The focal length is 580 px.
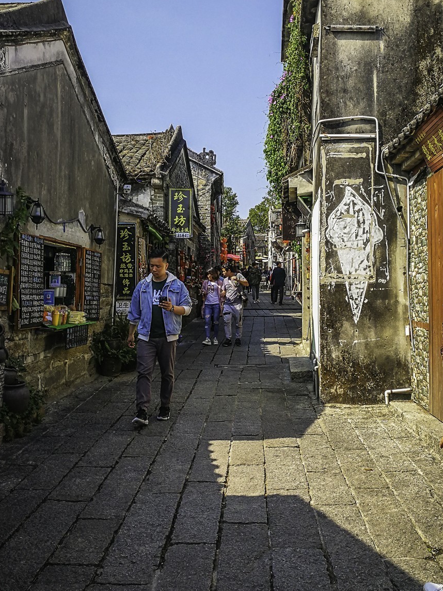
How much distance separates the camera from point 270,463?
18.2 ft

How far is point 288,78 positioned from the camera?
1137 cm

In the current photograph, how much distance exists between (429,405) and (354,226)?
2610 mm

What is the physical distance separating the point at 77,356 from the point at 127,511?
533 cm

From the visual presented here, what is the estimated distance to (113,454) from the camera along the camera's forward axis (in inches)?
229

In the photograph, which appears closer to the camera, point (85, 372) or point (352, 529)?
point (352, 529)

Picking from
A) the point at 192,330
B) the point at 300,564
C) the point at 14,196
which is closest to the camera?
the point at 300,564

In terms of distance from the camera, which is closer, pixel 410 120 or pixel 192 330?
pixel 410 120

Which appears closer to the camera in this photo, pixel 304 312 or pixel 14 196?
pixel 14 196

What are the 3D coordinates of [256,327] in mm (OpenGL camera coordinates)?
(1087, -993, -18112)

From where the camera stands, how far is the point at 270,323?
1926 cm

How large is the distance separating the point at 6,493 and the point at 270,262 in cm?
4849

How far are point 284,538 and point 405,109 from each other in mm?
6207

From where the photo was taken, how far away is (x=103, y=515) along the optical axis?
434 cm

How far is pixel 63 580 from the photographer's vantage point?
342 centimetres

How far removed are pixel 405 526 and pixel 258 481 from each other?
1.37 meters

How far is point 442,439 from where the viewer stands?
9.22 ft

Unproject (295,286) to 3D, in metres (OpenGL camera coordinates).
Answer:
(4.19, 0.49, -32.85)

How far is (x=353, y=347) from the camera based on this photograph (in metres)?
8.03

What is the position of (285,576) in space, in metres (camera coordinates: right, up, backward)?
(0.37, -1.62, -3.44)

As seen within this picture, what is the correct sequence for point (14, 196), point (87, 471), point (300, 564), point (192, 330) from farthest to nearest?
point (192, 330) → point (14, 196) → point (87, 471) → point (300, 564)

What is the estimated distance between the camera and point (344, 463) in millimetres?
5511

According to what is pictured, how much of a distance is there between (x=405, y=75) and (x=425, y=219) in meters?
2.25
